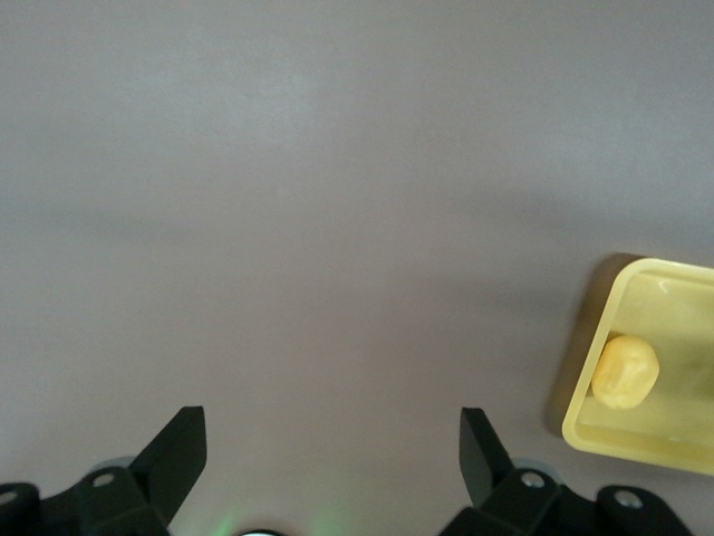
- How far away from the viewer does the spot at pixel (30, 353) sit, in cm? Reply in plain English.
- Looking through the camera, the spot at pixel (30, 353) is about 59.0 cm away.
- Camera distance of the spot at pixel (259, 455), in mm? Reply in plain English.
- The distance between the lens and the spot at pixel (259, 455) is 603 mm.
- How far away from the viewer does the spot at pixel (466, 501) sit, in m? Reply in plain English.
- The spot at pixel (466, 501) is at a depth of 0.595 m.
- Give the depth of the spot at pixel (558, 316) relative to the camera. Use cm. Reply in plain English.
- The depth of the spot at pixel (558, 316) is 51.0 cm.
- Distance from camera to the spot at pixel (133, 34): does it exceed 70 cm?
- nope
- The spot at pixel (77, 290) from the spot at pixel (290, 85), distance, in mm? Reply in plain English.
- distance from the spot at pixel (77, 290) to the spot at pixel (290, 85) is roughly 381 mm
